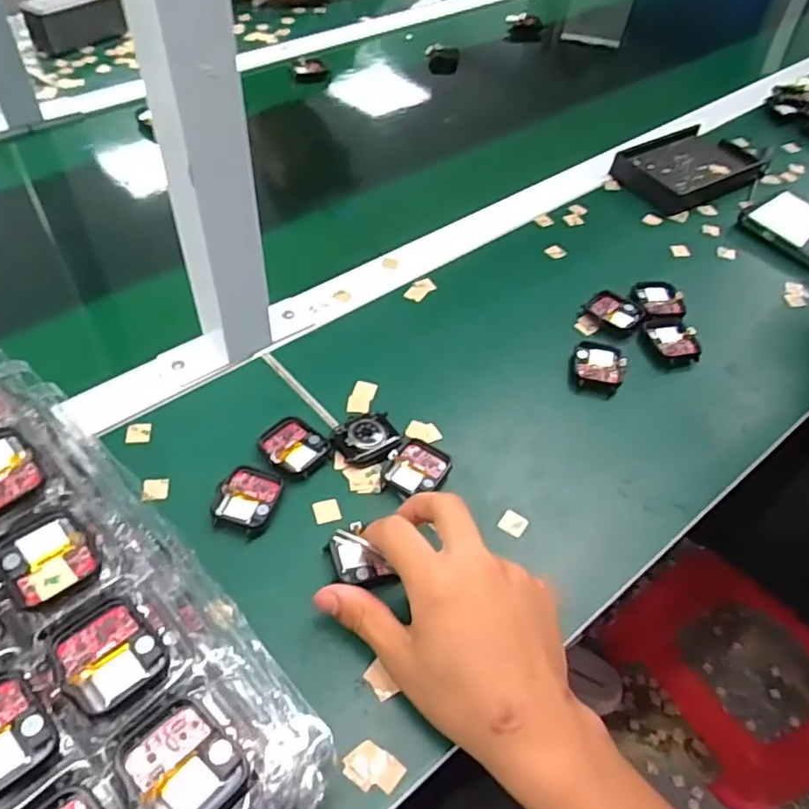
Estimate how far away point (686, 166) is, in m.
0.662
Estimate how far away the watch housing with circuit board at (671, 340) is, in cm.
51.0
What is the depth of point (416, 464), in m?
0.413
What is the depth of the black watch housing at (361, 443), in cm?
43.0
